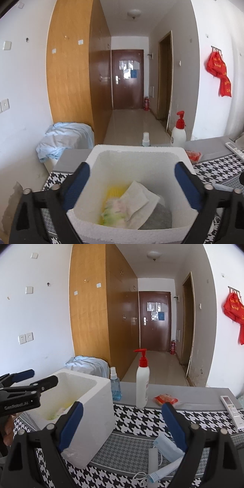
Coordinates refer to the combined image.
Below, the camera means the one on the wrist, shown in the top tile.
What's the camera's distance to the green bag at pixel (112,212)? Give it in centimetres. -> 16.9 centimetres
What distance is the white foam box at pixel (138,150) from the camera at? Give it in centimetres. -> 20.9 centimetres
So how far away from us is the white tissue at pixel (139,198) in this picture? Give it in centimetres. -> 18.7 centimetres
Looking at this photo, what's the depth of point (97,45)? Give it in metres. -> 1.415 metres
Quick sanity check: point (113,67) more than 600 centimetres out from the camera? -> No
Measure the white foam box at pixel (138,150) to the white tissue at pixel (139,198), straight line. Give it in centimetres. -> 9.8 centimetres
